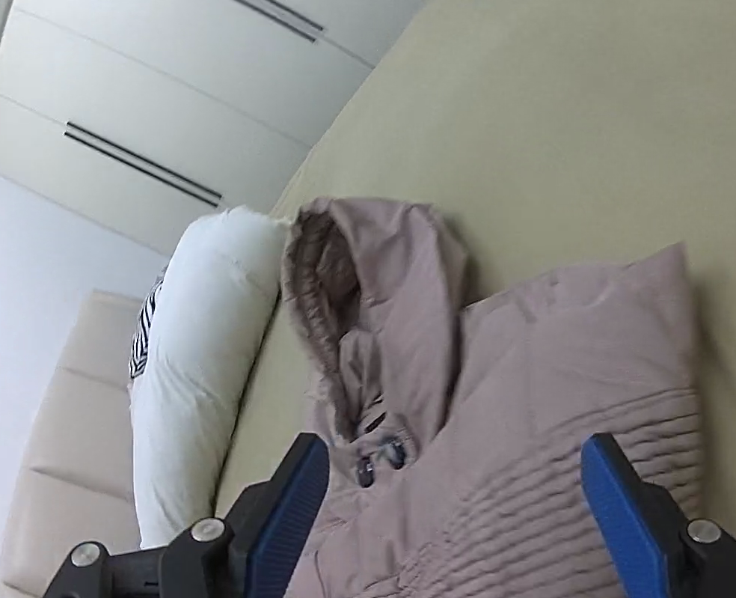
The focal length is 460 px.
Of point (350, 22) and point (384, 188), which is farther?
point (350, 22)

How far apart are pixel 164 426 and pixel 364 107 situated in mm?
827

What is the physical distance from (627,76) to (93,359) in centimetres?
186.4

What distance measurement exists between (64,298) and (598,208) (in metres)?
2.20

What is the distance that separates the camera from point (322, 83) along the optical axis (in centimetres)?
180.4

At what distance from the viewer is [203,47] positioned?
1.65m

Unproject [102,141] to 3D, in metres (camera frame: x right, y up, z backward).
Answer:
(-1.329, 0.759, -1.879)

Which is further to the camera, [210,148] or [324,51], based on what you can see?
[210,148]

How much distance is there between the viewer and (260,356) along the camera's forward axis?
92.6 centimetres

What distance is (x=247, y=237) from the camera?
2.976 ft

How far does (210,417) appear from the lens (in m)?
0.88

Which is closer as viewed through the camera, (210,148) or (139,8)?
(139,8)

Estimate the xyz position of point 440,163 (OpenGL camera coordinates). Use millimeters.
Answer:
(82, 160, -522)

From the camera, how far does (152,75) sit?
67.31 inches

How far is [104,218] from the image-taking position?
2153 mm

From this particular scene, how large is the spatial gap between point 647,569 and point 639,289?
0.498 ft

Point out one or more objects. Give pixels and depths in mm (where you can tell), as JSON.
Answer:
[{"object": "pillow", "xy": [203, 338], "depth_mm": 873}, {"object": "wardrobe", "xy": [179, 46], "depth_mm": 1637}, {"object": "coat", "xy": [561, 370]}, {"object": "folded sleeve", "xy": [523, 519], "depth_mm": 168}]

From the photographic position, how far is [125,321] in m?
1.77
